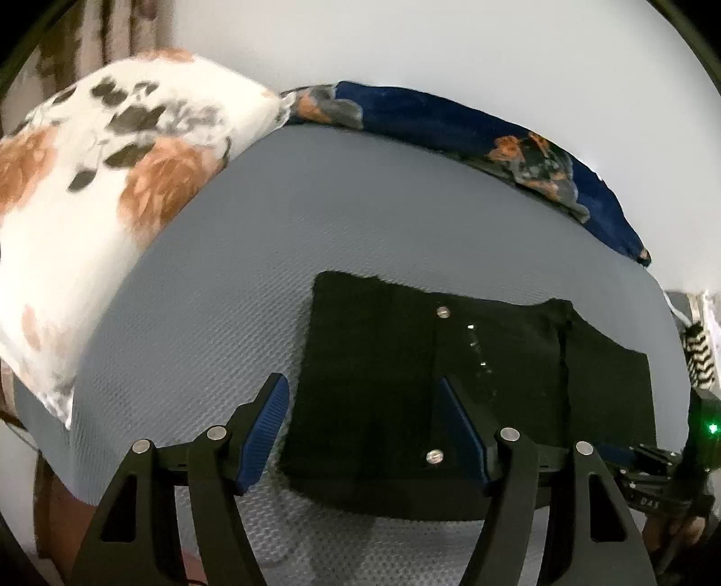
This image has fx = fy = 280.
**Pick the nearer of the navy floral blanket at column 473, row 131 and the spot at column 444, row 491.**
the spot at column 444, row 491

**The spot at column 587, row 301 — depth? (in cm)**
31.5 cm

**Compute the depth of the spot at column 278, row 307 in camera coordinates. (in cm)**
21.4 cm

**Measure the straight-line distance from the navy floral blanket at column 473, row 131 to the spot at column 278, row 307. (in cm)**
46.7 cm

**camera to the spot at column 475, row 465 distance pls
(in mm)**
67 mm

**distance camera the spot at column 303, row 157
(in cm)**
36.3 cm

